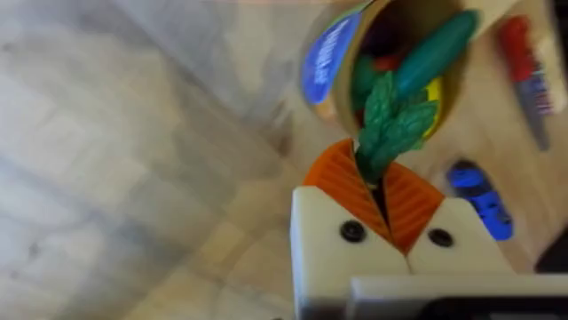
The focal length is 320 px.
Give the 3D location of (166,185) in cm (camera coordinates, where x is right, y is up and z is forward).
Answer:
(-11.4, -2.2, 32.0)

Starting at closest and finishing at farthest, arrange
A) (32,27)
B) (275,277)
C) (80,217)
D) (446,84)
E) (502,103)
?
(32,27) < (80,217) < (446,84) < (275,277) < (502,103)

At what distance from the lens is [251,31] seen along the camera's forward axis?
0.320 meters

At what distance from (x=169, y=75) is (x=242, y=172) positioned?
12.2 cm

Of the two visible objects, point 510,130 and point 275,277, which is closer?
point 275,277

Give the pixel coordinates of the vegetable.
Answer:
(388, 133)

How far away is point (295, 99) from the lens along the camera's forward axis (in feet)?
1.174

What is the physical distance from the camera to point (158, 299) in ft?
1.109

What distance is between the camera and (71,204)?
28.8 centimetres

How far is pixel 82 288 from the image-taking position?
30.5cm

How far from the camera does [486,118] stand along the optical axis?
499mm

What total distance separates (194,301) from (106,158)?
0.593 ft

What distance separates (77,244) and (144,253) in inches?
2.32

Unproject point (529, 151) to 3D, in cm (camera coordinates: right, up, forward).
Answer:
(43.6, 2.1, 56.7)

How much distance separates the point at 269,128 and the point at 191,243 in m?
0.148

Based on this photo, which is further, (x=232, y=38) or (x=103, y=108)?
(x=232, y=38)

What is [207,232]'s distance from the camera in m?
0.347

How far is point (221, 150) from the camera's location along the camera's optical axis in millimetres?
336
